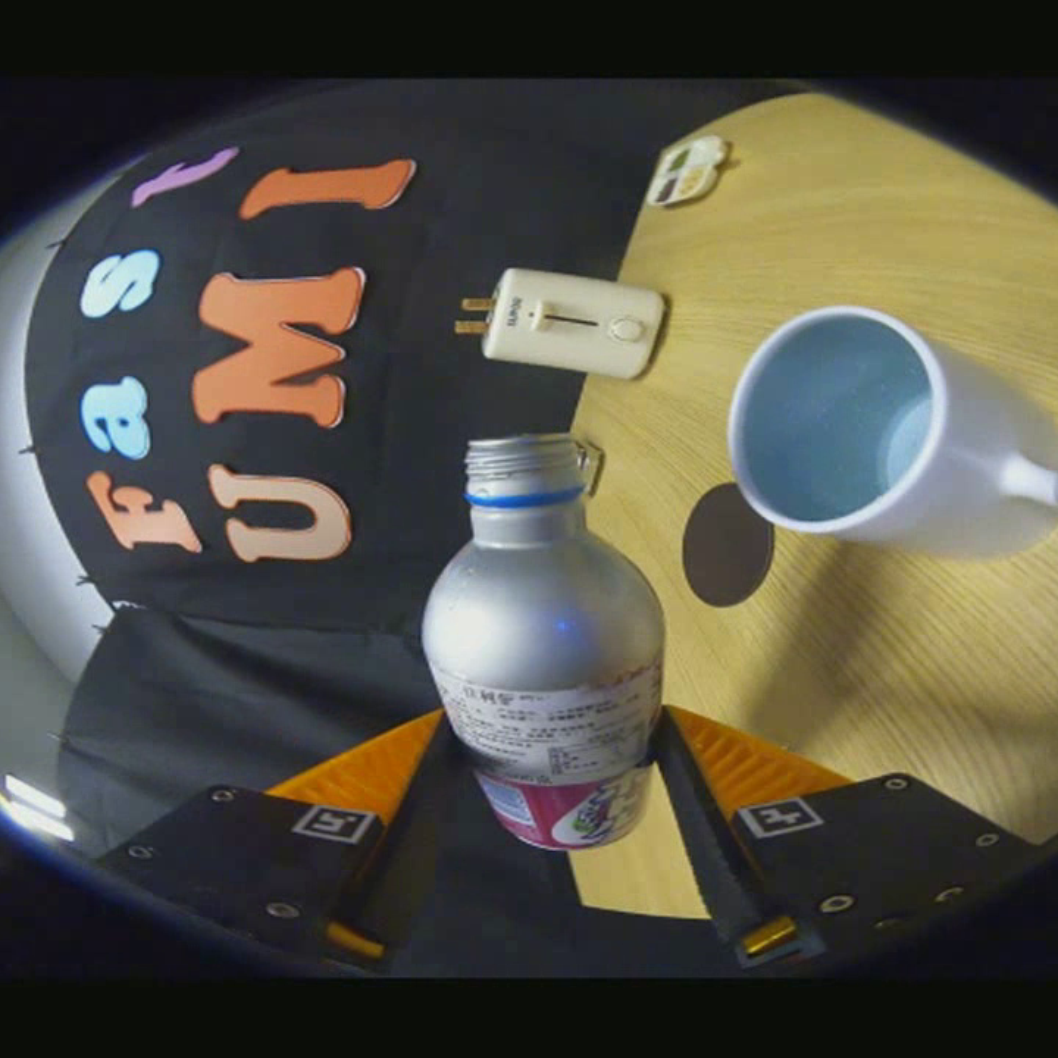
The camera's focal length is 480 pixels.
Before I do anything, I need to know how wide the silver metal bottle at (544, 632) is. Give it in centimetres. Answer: Probably around 5.7 centimetres.
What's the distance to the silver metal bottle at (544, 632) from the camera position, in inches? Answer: Roughly 3.9 inches from the viewpoint.
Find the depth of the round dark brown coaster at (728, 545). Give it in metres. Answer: 0.307 metres from the camera.
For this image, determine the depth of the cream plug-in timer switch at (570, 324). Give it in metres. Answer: About 0.396 metres from the camera.
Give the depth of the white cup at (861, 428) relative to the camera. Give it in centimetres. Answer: I'd estimate 15.3 centimetres.
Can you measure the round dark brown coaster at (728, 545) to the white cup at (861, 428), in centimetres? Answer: 16.2 centimetres or so.
